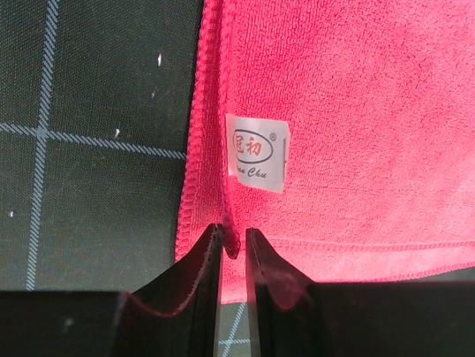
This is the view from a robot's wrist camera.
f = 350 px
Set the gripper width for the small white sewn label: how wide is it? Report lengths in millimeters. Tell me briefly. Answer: Somewhere near 23mm.
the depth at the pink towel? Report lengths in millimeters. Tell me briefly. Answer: Looks like 156mm.
